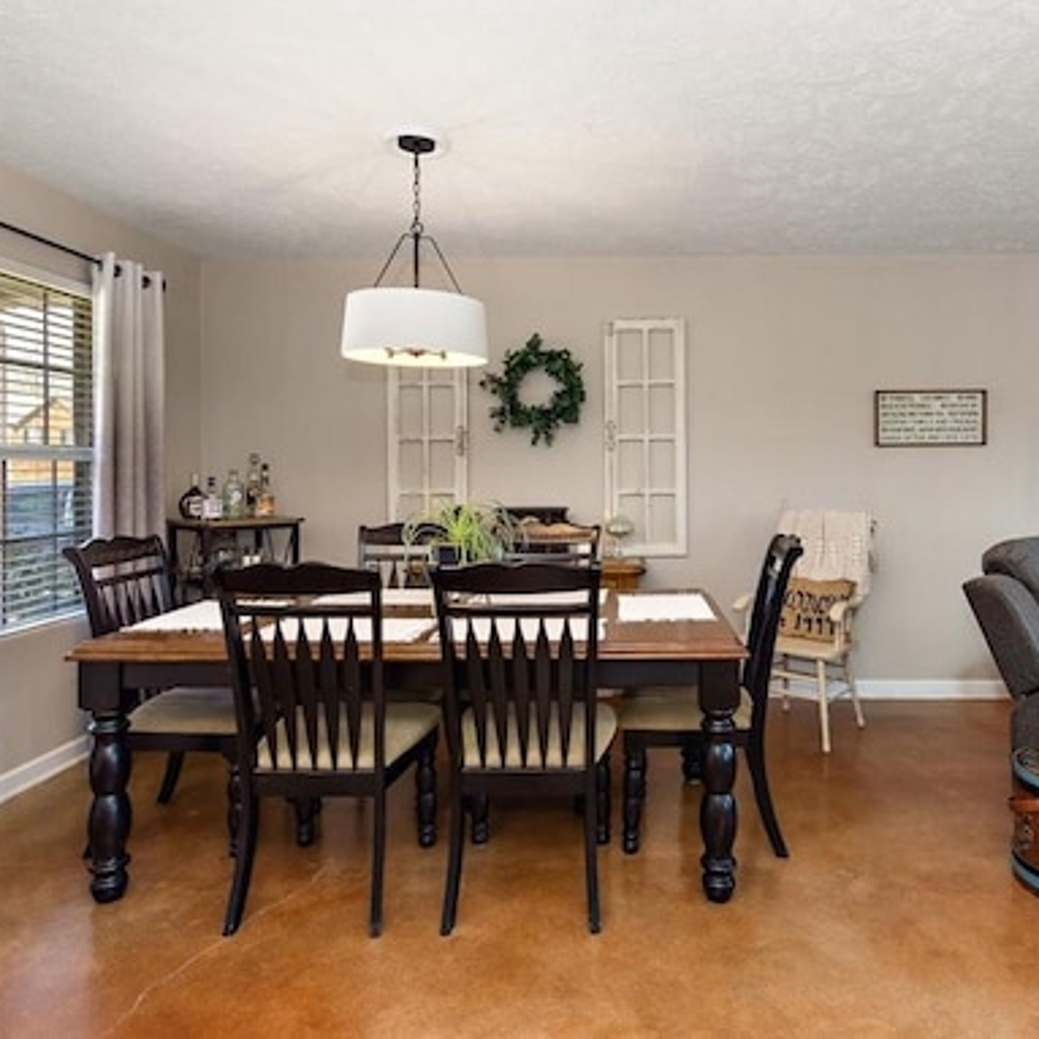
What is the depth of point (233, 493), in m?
4.34
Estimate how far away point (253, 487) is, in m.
4.57
